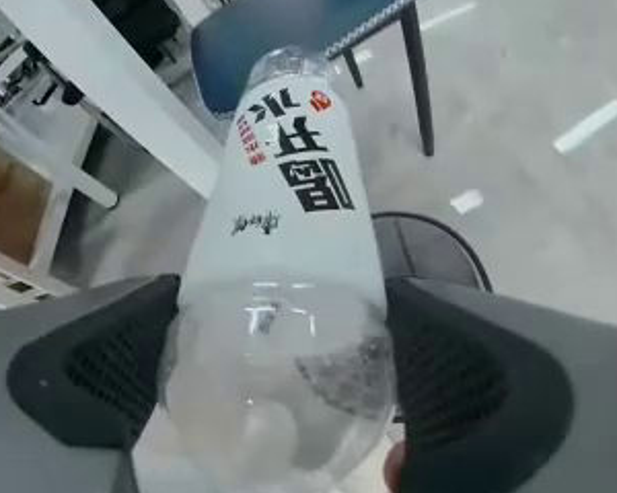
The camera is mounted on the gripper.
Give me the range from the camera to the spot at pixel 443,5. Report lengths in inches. 31.7 in
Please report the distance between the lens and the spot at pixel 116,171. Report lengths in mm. 1194 mm
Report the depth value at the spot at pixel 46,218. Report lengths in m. 0.940 m
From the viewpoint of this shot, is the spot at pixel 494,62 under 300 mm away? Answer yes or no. no
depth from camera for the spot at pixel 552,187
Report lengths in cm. 54.4 cm
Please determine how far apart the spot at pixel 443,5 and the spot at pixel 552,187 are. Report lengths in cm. 74.7 cm
